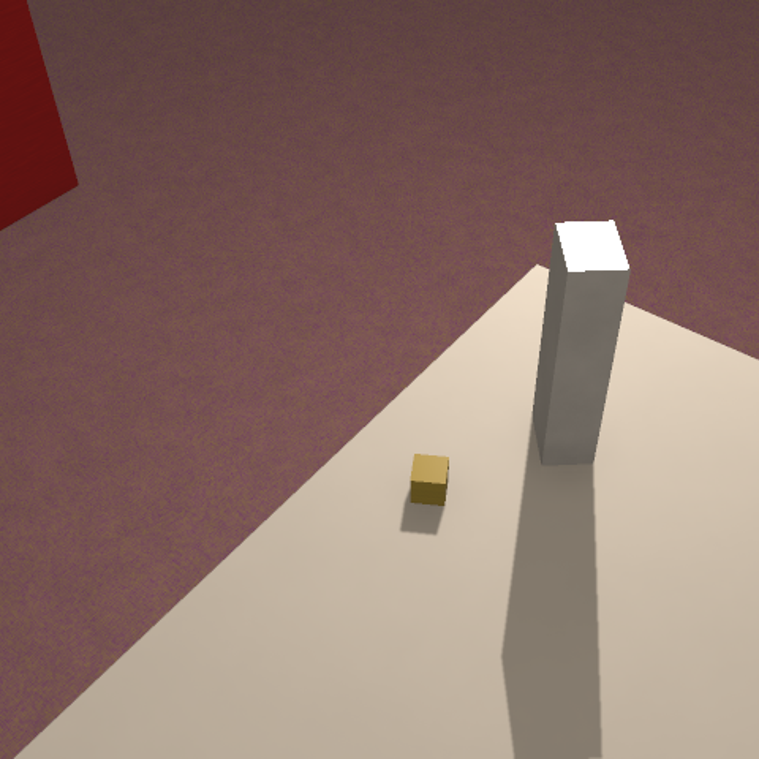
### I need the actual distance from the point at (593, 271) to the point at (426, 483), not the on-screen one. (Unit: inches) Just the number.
9.7

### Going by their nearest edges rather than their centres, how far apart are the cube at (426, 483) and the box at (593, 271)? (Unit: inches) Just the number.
3.5

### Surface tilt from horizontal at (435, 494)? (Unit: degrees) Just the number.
90

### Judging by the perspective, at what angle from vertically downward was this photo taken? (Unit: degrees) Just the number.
45

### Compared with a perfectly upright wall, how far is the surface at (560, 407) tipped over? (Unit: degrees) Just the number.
0

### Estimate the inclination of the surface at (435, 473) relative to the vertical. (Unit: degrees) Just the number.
90

